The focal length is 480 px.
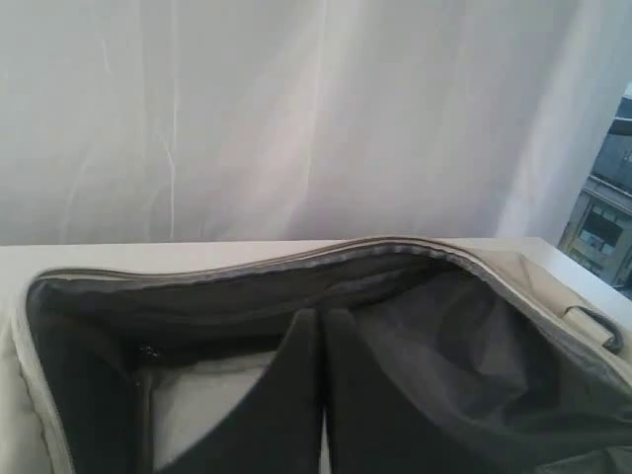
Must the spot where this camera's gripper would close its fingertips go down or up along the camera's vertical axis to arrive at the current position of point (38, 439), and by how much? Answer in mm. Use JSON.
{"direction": "down", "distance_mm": 66}

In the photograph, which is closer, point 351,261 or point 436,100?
point 351,261

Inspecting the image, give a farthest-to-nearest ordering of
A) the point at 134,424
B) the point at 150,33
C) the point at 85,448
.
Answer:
the point at 150,33
the point at 134,424
the point at 85,448

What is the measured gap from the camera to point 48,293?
0.29 meters

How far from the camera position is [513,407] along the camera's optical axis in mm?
372

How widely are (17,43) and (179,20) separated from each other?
197 millimetres

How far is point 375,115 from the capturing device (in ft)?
2.63

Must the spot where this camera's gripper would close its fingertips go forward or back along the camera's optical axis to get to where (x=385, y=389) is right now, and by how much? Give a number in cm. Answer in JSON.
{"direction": "back", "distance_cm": 3.9}

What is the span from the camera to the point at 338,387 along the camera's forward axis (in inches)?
3.23

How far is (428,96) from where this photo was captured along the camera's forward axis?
0.82m

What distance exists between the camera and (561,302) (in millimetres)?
395

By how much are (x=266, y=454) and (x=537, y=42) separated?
0.93 metres

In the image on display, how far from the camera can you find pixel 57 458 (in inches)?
8.43

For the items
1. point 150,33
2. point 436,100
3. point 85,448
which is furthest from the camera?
point 436,100

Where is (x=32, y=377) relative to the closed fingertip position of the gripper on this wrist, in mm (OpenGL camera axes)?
(-132, -43, -108)

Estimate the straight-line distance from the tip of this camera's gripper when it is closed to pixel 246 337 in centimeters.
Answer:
27.7

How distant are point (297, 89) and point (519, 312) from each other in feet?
1.59

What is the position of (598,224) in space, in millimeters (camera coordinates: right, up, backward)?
(1334, -44, -2303)

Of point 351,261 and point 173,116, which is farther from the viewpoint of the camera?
point 173,116

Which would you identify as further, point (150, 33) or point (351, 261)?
point (150, 33)

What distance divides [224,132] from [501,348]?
0.51m

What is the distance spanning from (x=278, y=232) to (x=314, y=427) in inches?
30.43

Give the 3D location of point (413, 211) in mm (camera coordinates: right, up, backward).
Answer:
(185, 6, -912)

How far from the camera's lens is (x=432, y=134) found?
33.64 inches

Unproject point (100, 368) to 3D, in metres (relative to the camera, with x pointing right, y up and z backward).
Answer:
(-0.144, -0.103, -0.330)

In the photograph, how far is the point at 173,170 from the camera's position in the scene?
73.8 cm

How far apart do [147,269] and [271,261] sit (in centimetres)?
33.2
